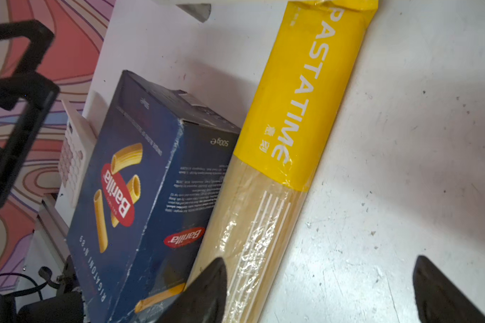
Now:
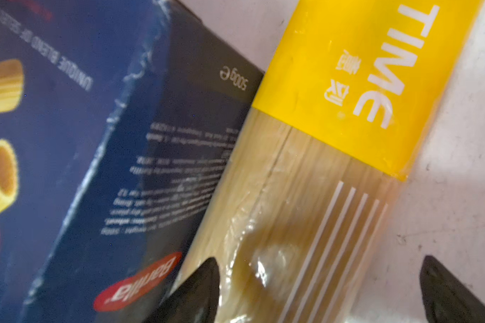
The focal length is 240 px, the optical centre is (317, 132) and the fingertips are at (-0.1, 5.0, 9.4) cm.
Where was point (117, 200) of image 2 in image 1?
[170, 197]
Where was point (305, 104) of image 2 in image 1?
[251, 152]
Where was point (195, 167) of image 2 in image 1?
[203, 184]
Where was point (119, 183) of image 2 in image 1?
[170, 191]
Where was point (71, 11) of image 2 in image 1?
[156, 125]
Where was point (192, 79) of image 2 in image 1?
[196, 148]
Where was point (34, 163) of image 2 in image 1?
[144, 184]
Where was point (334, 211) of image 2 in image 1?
[262, 206]
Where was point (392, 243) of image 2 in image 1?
[304, 227]
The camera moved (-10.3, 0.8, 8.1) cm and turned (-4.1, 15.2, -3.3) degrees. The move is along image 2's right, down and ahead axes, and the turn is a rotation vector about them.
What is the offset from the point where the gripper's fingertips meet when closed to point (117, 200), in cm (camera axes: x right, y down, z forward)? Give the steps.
Same point in image 1: (170, 197)
Lens distortion: small
Without the rotation = (170, 197) rotated by (4.1, -15.2, 3.3) degrees = (62, 180)
Shift in x = 62 - 117 = -55 px
Pixels from centre = 62 - 317 = -255 px
Depth = (focal length * move right - pixels from centre * move ahead) / shift = (240 * (-10.3) - (-255) * 8.1) / (-55) = (-2472 - (-2065.5)) / (-55) = -406.5 / (-55) = 7.4 cm
Right of the camera: about -6.1 cm
Down from the camera: about 1.9 cm
Offset = (right, down, depth) - fingertips = (-6.1, 1.9, 7.4) - (-0.1, 5.0, 9.4) = (-6.0, -3.1, -2.0) cm
Between the fingers? no
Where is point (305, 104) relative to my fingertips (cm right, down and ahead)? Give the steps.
Same point in image 1: (251, 152)
Lens distortion: small
Without the rotation = (251, 152) rotated by (4.1, -15.2, 3.3) degrees = (175, 130)
Shift in x = 175 - 305 = -130 px
Pixels from centre = 175 - 317 = -142 px
Depth = (focal length * move right - pixels from centre * move ahead) / shift = (240 * (-10.3) - (-142) * 8.1) / (-130) = (-2472 - (-1150.2)) / (-130) = -1321.8 / (-130) = 10.2 cm
Right of the camera = (x - centre x) * depth / focal length = (305 - 317) * 10.2 / 240 = -0.5 cm
Down from the camera = (y - centre y) * depth / focal length = (104 - 132) * 10.2 / 240 = -1.2 cm
Offset = (right, down, depth) - fingertips = (-0.5, -1.2, 10.2) - (-0.1, 5.0, 9.4) = (-0.4, -6.2, 0.8) cm
Between the fingers? no
